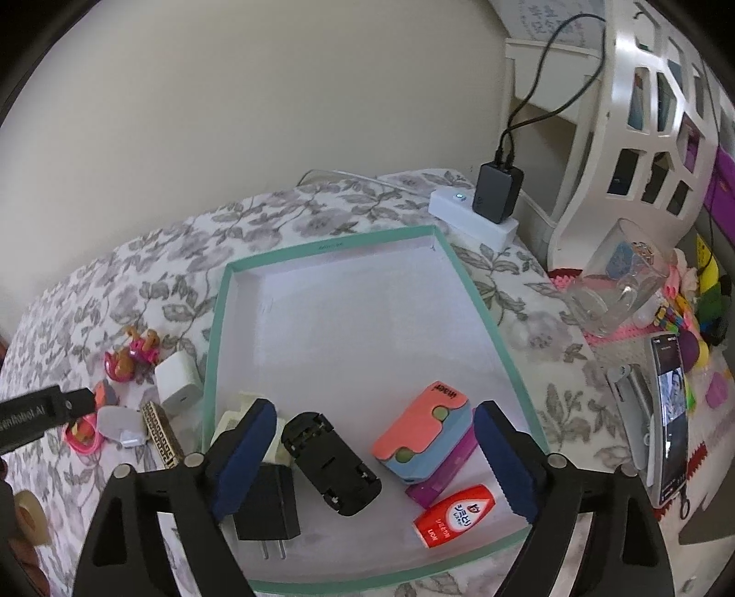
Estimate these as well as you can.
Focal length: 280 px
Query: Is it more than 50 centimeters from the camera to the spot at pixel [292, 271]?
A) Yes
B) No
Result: B) No
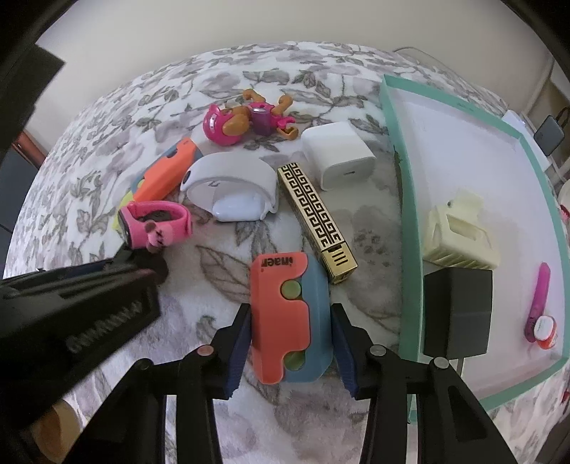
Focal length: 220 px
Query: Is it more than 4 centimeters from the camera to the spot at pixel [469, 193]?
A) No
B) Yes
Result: B) Yes
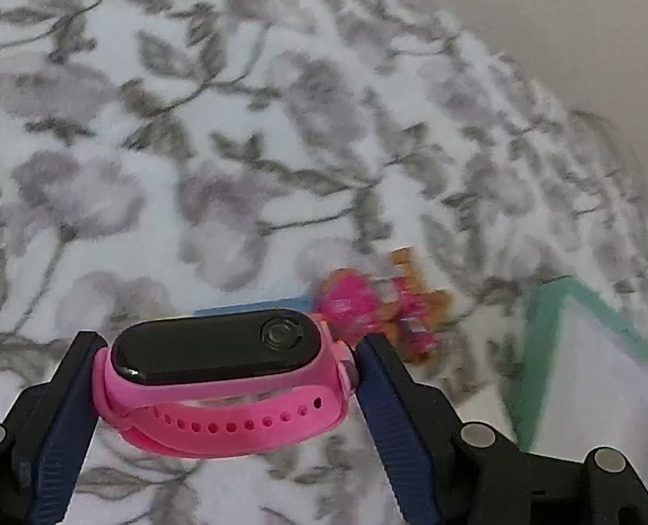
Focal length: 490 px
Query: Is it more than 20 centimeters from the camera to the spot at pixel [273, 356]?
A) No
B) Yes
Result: A) No
